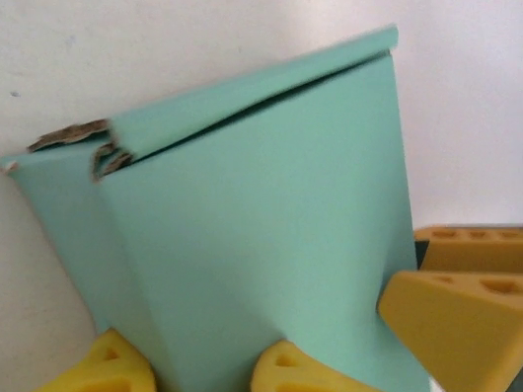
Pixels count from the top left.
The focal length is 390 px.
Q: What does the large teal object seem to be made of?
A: Cardboard
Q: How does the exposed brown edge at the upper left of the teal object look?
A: Ragged and torn
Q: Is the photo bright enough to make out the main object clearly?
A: Yes, the scene is well lit and the main object is easy to make out.
Q: from the fingertips, is the box at x=268, y=200 under 18mm away
Return JSON.
A: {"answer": false}
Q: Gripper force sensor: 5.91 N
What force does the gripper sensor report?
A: The gripper sensor reports a force of 5.91 N.
